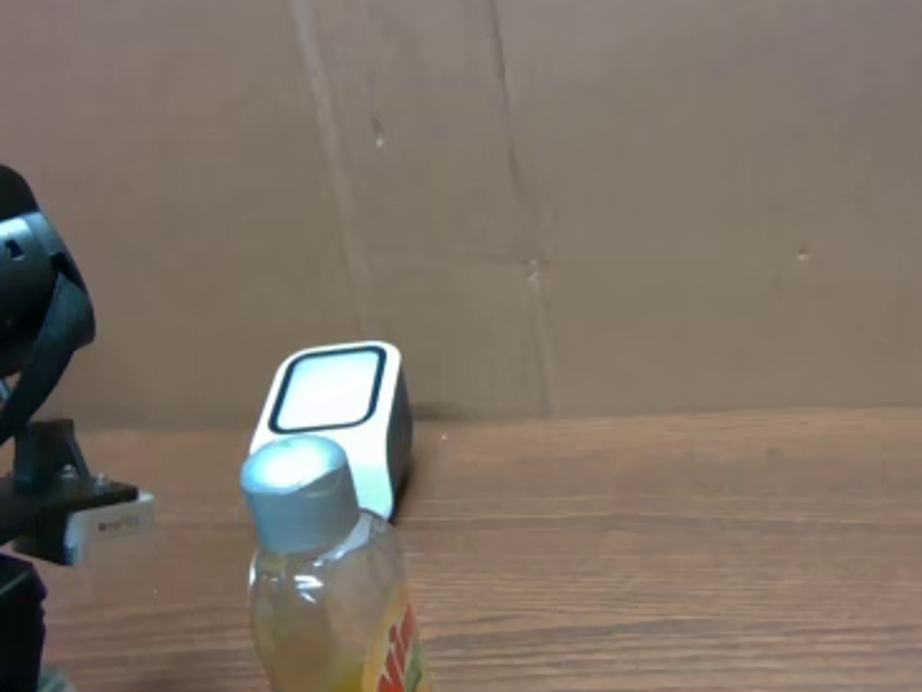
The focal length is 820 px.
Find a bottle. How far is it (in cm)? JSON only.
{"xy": [332, 607], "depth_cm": 24.2}
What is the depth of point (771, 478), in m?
0.520
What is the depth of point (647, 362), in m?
0.621
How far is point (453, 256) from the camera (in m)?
0.620
